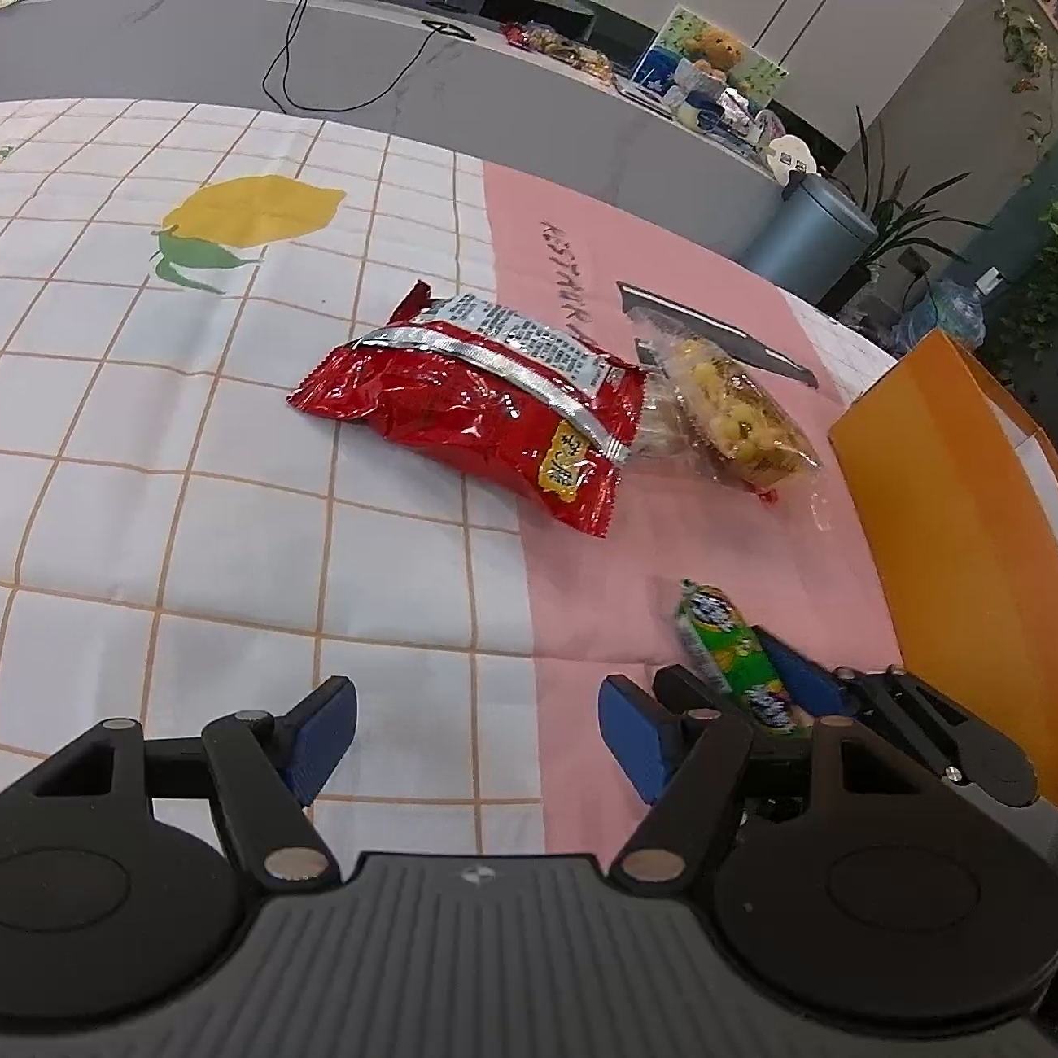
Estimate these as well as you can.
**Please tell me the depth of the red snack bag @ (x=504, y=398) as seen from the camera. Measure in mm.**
221 mm.

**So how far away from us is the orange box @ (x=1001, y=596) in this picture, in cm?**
23.1 cm.

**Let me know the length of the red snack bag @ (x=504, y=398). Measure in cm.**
11.8 cm.

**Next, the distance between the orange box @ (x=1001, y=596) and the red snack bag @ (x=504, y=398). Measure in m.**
0.279 m.

